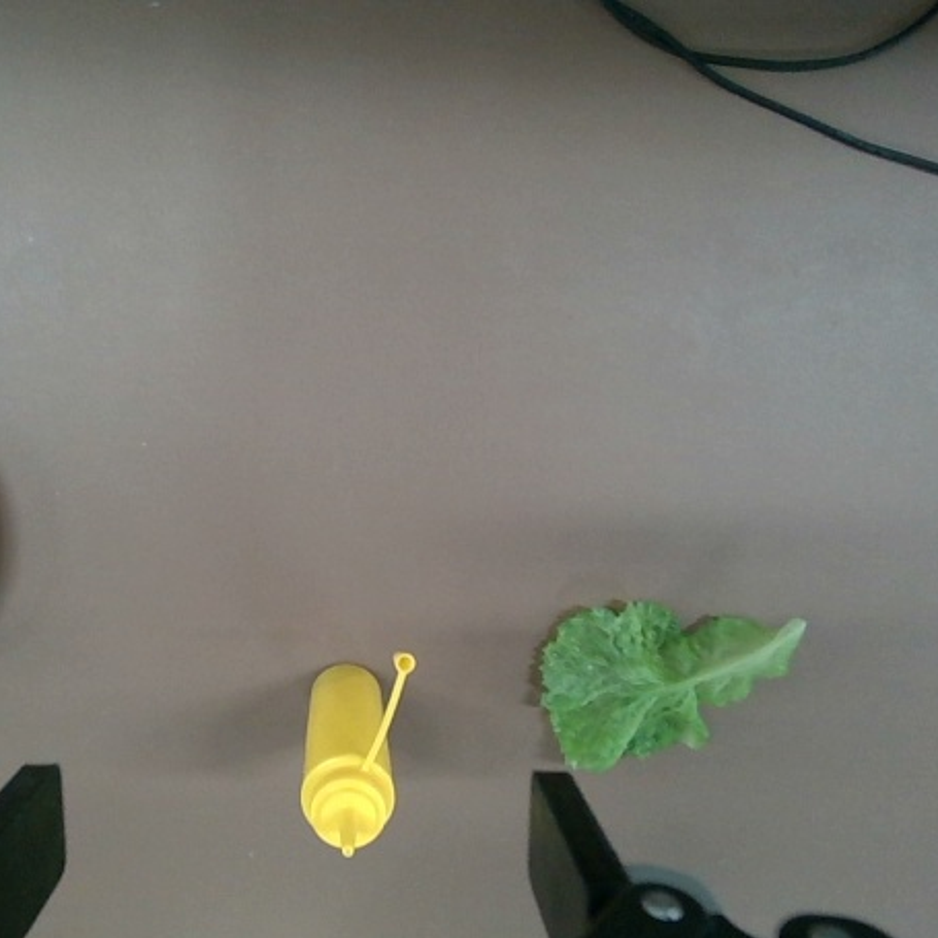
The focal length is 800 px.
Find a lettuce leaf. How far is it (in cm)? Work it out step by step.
Pixel: (627, 679)
Edge pixels: (543, 702), (798, 641)
Span in pixels = sqrt((798 - 543)^2 + (702 - 641)^2) = 262 px
Real span: about 16.6 cm
Distance = focal length * real span / span in pixels = 800 * 16.6 / 262 = 50.7 cm
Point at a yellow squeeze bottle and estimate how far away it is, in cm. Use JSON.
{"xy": [347, 792], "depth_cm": 39.5}
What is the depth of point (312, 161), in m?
0.491
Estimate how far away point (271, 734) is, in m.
0.544
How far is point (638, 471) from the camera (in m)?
0.528
